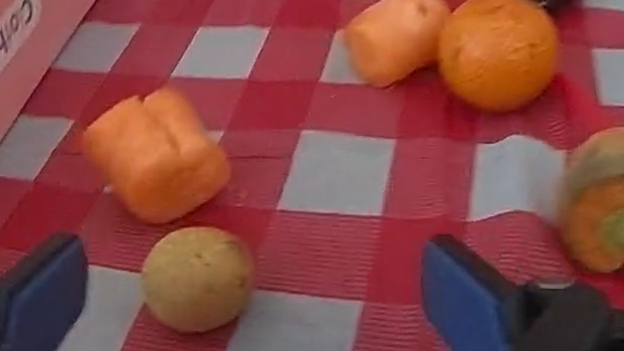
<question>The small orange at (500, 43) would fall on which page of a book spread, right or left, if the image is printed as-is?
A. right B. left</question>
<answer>A. right</answer>
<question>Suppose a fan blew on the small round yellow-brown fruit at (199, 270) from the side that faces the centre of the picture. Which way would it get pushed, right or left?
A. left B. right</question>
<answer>A. left</answer>
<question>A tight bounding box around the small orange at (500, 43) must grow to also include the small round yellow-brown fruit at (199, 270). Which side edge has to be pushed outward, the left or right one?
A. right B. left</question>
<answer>B. left</answer>
